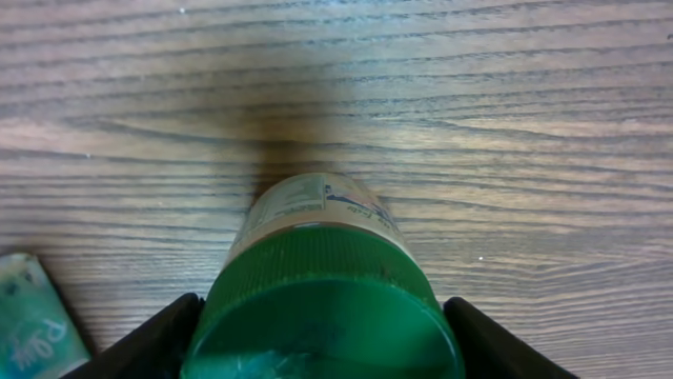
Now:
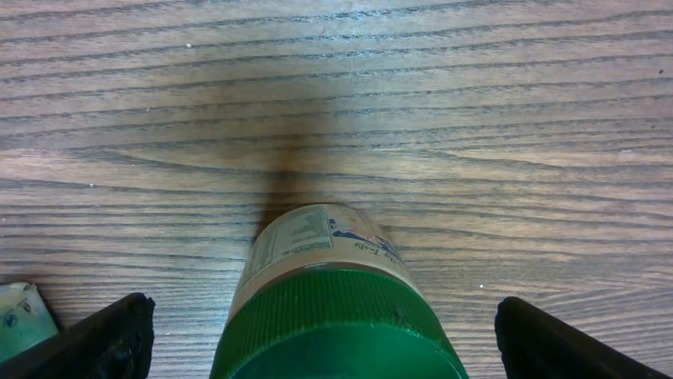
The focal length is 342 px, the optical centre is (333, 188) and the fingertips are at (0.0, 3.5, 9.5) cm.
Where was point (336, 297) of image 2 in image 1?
[322, 252]
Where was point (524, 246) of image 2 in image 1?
[524, 218]
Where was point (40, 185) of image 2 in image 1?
[37, 156]
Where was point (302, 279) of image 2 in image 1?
[290, 236]
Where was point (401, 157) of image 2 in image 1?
[399, 126]
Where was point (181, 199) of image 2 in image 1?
[178, 169]
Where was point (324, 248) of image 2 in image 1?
[316, 210]
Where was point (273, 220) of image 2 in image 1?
[269, 188]
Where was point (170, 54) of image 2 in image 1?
[164, 20]
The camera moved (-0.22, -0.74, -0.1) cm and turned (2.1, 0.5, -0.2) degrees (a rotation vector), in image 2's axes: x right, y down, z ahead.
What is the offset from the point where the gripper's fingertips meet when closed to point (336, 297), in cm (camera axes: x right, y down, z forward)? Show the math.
In image 1: (322, 252)
Lens distortion: small
Corrected for the turn = (322, 252) rotated by (-2.1, -0.5, 0.2) degrees = (319, 265)
Shift in y = 265 - 297 = -32 px
Pixels from centre = 265 - 188 = 77 px
Depth = (focal length · move down - pixels from centre · move ahead) / shift = (342 · (-0.74) - 77 · (-0.1)) / (-32) = (-253.08 - (-7.7)) / (-32) = -245.38 / (-32) = 7.7 cm
Right of the camera = (x - centre x) · depth / focal length = (336 - 333) · 7.7 / 342 = 0.1 cm
Down from the camera = (y - centre y) · depth / focal length = (297 - 188) · 7.7 / 342 = 2.5 cm
Offset = (right, down, depth) - fingertips = (0.1, 2.5, 7.7) - (0.0, 3.5, 9.5) = (0.1, -1.0, -1.8) cm
Between the fingers? maybe
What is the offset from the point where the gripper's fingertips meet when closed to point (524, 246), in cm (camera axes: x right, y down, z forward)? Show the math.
In image 1: (524, 218)
Lens distortion: small
Corrected for the turn = (524, 218) rotated by (-2.1, -0.5, 0.2) degrees = (521, 231)
Shift in y = 231 - 246 = -15 px
Pixels from centre = 231 - 188 = 43 px
Depth = (focal length · move down - pixels from centre · move ahead) / shift = (342 · (-0.74) - 43 · (-0.1)) / (-15) = (-253.08 - (-4.3)) / (-15) = -248.78 / (-15) = 16.6 cm
Right of the camera = (x - centre x) · depth / focal length = (524 - 333) · 16.6 / 342 = 9.3 cm
Down from the camera = (y - centre y) · depth / focal length = (246 - 188) · 16.6 / 342 = 2.8 cm
Offset = (right, down, depth) - fingertips = (9.3, 2.8, 16.6) - (0.0, 3.5, 9.5) = (9.3, -0.7, 7.1) cm
Between the fingers? no
